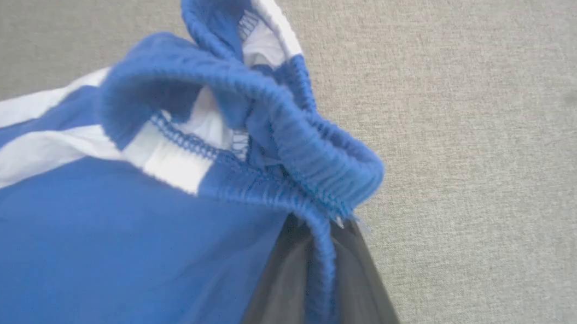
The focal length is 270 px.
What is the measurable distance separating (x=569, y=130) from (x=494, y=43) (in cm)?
7.0

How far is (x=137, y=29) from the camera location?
0.579ft

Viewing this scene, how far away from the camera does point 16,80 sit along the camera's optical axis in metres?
0.173

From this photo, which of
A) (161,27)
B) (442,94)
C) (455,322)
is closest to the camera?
(455,322)

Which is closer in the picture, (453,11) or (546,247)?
(546,247)

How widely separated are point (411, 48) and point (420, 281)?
0.449ft

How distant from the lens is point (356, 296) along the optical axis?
5.9 cm

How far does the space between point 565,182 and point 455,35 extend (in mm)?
110

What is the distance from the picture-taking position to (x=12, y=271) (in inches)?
5.67

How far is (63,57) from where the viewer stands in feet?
0.573

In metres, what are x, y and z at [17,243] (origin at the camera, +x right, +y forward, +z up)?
(-0.141, 0.143, -0.042)

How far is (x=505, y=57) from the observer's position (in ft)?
0.521

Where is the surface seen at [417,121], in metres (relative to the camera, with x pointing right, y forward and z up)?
(0.075, 0.152, 0.024)

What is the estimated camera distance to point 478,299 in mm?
132

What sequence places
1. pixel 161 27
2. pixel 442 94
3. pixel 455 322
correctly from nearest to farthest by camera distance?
pixel 455 322 < pixel 442 94 < pixel 161 27

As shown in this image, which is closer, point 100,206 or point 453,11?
point 100,206

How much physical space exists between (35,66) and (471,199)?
0.273 m

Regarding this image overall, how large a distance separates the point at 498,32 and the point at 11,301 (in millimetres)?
324

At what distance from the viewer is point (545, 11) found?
0.547 ft

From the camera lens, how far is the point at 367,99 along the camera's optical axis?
156 millimetres

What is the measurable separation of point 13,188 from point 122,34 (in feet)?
0.356

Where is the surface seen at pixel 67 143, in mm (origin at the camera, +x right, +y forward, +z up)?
(-115, 147, 10)
